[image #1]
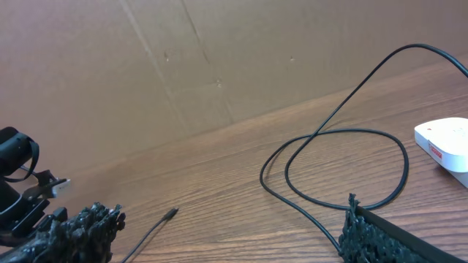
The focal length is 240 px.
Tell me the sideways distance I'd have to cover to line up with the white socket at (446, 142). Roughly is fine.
right by 23 cm
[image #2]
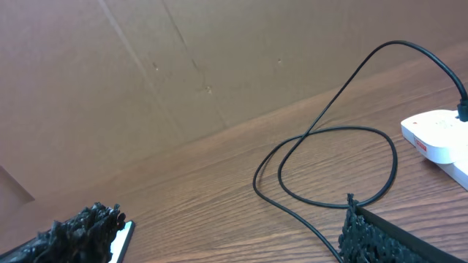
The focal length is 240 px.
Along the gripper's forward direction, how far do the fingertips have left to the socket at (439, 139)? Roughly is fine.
roughly 15 cm
